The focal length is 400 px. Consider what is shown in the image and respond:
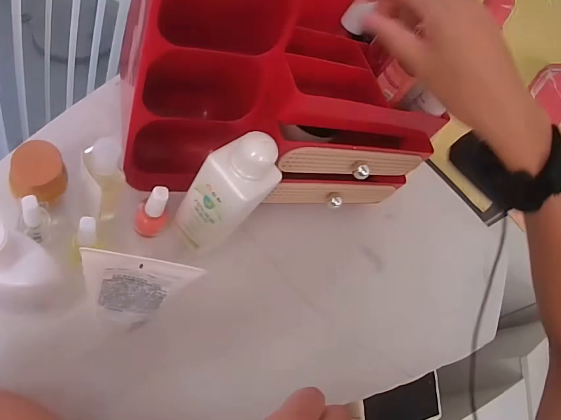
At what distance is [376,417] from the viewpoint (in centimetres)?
60.1

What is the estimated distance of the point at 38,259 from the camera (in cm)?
22.1

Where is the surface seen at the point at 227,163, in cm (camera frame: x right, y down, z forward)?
(-4.1, -3.6, 30.8)

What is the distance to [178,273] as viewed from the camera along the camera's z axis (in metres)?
0.238

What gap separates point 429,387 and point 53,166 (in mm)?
713

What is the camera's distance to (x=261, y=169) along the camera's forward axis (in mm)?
310

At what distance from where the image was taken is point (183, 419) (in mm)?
328

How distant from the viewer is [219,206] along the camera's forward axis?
330 millimetres

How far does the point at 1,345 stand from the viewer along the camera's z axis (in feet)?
0.874

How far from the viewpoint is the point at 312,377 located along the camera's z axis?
0.415 m

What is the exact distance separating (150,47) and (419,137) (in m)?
0.336

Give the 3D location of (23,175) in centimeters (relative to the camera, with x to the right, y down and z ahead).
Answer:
(-22.8, -3.0, 30.3)

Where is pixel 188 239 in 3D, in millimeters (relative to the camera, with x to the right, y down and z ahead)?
(-92, 30, 393)

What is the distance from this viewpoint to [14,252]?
0.207 m
